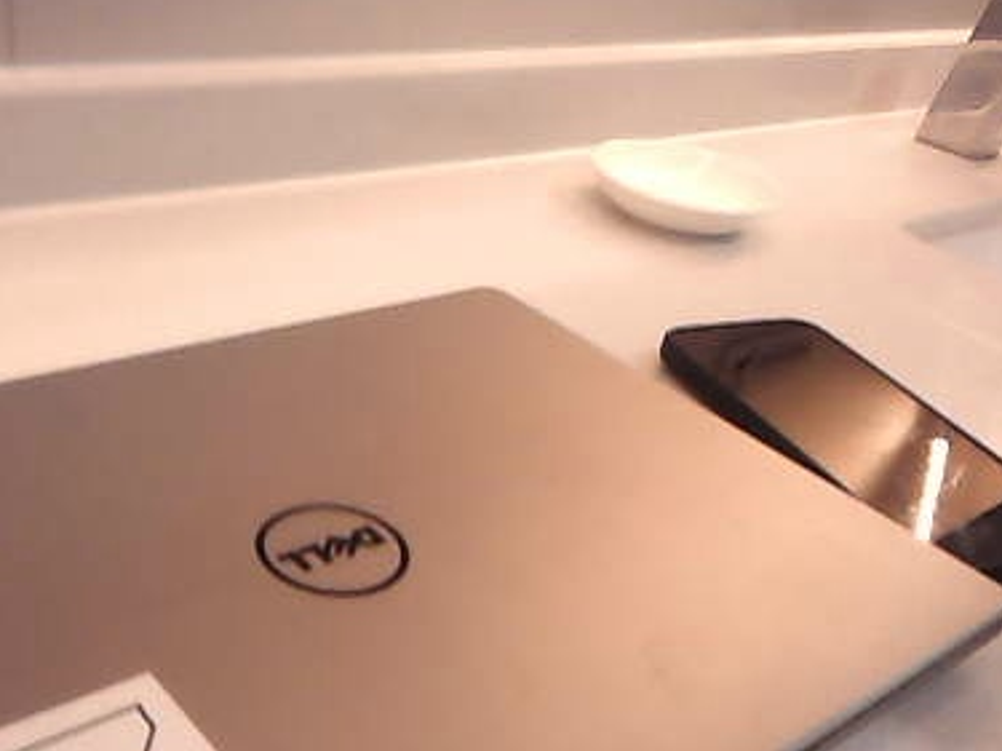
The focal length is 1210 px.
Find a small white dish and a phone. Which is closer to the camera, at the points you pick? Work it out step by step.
Small white dish: pixel (677, 185), depth: about 65.2 cm
Phone: pixel (784, 380), depth: about 46.9 cm
Depths: 46.9 < 65.2
Answer: phone
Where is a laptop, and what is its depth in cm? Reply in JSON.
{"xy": [492, 613], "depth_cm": 30.5}
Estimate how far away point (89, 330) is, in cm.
43.7
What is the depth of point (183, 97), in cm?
52.9
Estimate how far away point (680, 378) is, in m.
0.480
